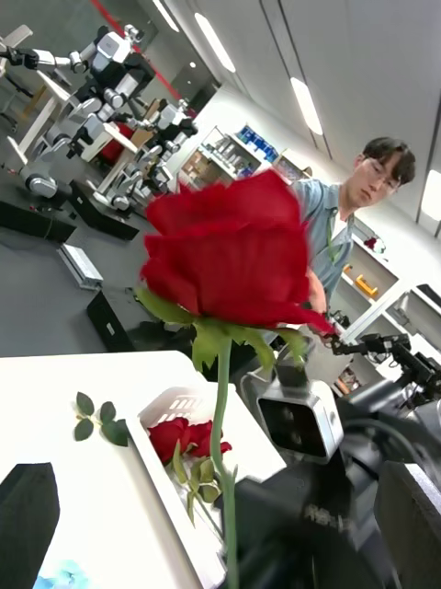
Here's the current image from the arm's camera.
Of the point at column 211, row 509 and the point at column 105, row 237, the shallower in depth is the point at column 211, row 509.
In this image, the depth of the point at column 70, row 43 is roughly three hundred ninety-nine centimetres.
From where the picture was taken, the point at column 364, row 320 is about four hundred ninety-two centimetres away.
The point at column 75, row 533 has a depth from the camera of forty-five centimetres.
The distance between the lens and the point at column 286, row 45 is three hundred seventy-six centimetres.
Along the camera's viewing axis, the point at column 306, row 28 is three hundred twenty-nine centimetres out.
